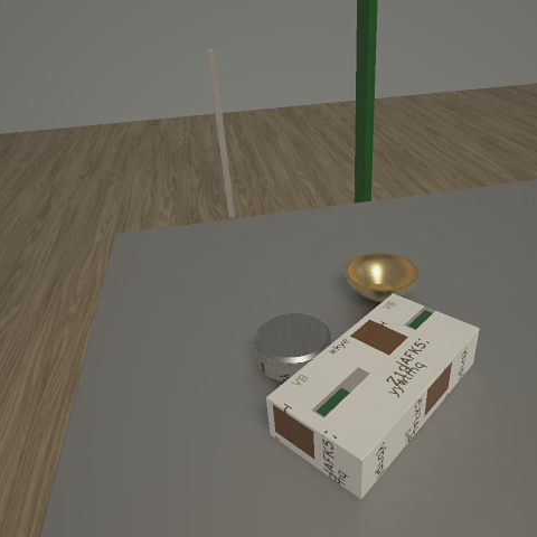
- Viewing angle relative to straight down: 59°
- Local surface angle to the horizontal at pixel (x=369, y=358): 0°
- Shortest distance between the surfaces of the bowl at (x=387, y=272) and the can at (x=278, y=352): 8 cm
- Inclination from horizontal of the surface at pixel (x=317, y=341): 1°
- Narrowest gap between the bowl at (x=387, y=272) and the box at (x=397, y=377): 2 cm
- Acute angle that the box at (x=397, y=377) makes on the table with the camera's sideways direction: 45°
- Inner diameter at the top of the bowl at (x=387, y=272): 9 cm
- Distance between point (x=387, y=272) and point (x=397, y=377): 24 cm
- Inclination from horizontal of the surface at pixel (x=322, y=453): 90°
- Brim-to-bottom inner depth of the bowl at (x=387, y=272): 3 cm
